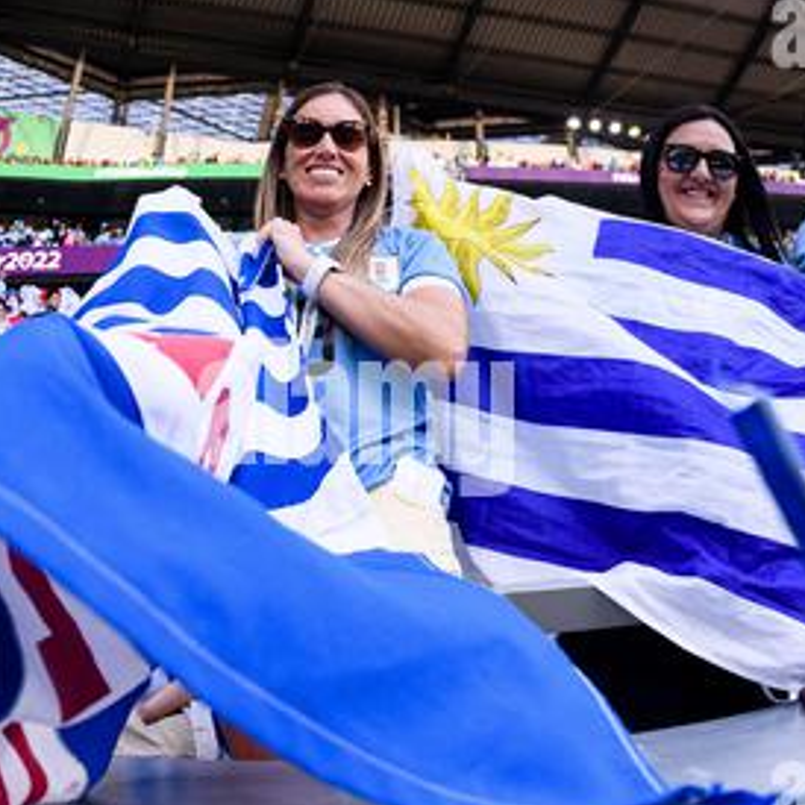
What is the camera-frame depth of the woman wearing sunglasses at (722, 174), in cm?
186.6
